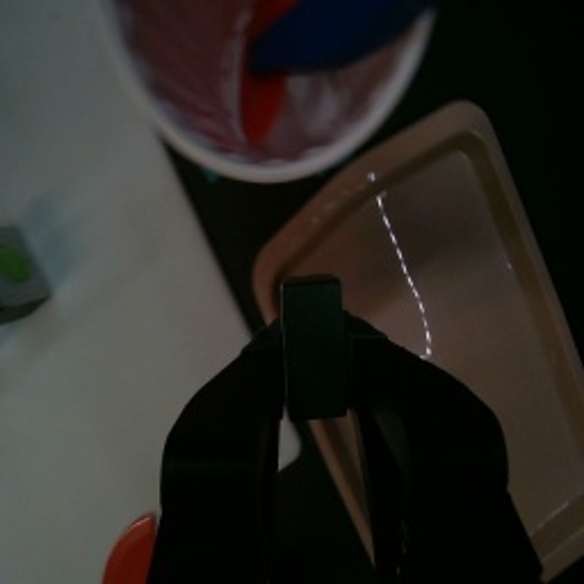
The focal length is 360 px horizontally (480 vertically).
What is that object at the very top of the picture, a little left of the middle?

It's a round, white-rimmed container with red and blue items inside it.

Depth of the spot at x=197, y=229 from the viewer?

~0.212 m

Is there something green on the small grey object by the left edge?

Yes, a green patch.

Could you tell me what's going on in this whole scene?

A dark gripper reaches in from the bottom over a dimly lit scene. There's a shallow brownish-pink tray on the right, a round container with colourful things in it at the top, and a pale surface on the left with a small grey object on it. Part of something red-orange also shows near the bottom left.

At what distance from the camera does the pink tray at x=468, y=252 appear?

~0.207 m

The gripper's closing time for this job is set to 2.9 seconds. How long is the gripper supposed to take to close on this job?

The closing time is set to 2.9 seconds.

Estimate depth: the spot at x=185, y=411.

~0.083 m

